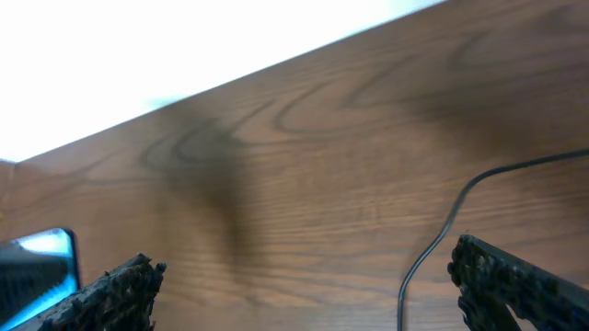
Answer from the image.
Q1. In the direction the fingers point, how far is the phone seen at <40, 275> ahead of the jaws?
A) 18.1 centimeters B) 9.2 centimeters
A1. B

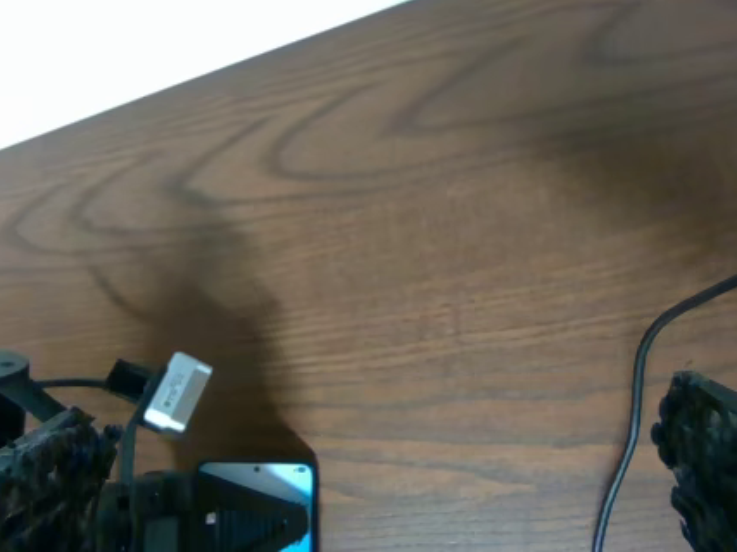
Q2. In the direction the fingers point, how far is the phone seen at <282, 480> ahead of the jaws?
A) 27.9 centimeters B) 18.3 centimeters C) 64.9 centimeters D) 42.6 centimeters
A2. B

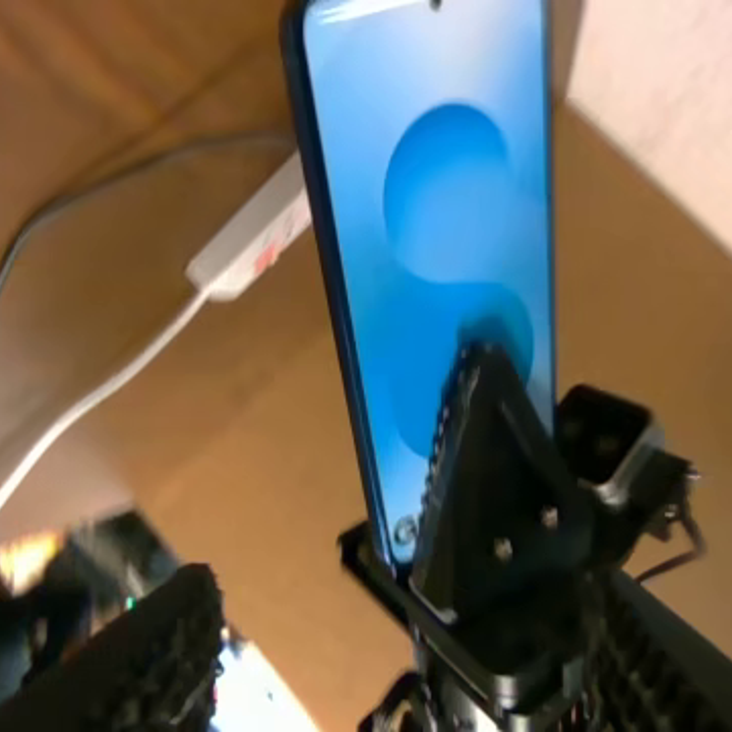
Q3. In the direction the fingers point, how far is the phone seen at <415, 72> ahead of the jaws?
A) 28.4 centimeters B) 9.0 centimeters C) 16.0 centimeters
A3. B

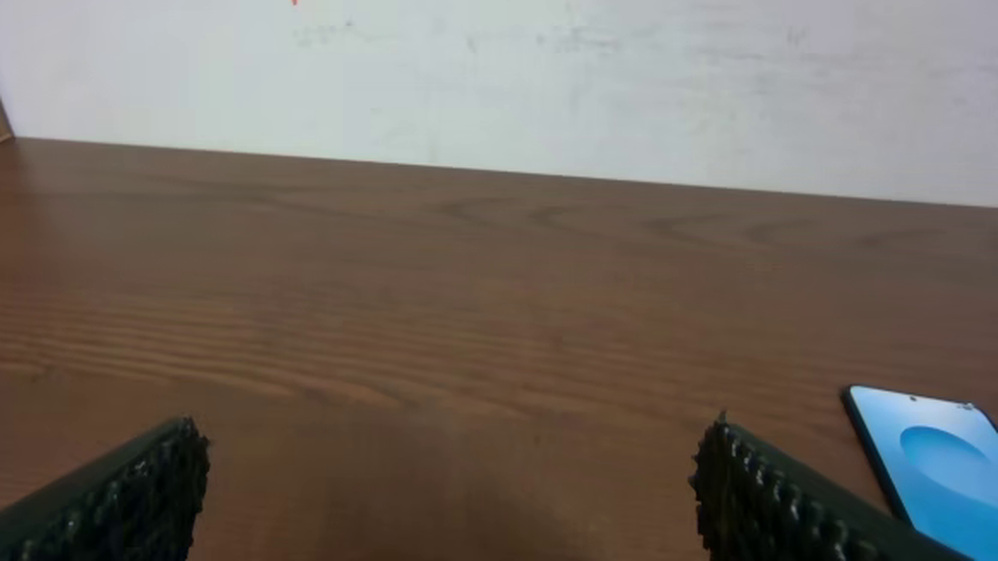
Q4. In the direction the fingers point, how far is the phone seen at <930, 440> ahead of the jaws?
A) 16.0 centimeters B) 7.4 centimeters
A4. A

